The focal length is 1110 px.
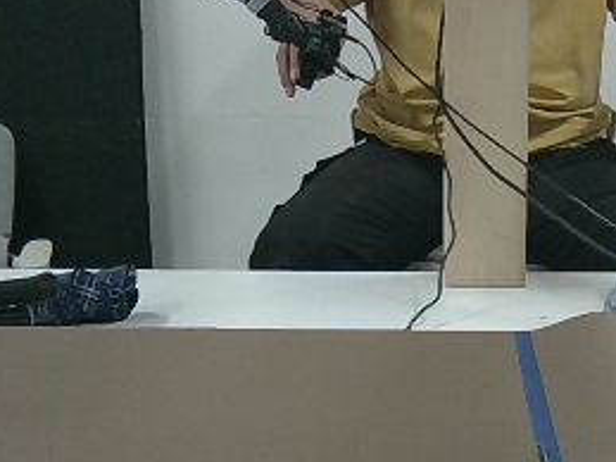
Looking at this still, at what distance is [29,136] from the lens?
243.5 cm

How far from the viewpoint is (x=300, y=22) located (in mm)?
1419

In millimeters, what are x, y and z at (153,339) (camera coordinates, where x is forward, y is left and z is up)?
(666, 92, -65)

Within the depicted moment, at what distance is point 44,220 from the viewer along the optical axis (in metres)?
2.457

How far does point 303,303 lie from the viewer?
1.199 m

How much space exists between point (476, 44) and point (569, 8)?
478mm

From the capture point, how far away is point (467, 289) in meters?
1.247

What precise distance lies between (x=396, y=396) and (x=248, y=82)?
2.041 metres

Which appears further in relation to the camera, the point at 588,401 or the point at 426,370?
the point at 426,370

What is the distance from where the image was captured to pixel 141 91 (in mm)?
2421

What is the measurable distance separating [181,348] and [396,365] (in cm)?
12.8

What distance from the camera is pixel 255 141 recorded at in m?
2.555

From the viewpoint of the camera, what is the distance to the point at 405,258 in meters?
1.503

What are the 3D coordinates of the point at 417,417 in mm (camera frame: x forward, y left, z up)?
(510, -51, -87)

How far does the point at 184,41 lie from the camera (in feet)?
8.306

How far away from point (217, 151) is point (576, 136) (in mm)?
1097

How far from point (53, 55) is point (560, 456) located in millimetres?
2107

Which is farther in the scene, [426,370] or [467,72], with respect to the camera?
[467,72]

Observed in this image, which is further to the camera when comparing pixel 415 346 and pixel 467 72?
pixel 467 72

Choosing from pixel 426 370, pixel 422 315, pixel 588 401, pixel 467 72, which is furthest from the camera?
pixel 467 72

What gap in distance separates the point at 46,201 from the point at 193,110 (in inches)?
15.08

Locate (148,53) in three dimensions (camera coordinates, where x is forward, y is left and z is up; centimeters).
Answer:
(254.3, 35.1, 39.1)

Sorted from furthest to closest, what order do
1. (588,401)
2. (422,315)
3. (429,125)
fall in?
(429,125) > (422,315) > (588,401)
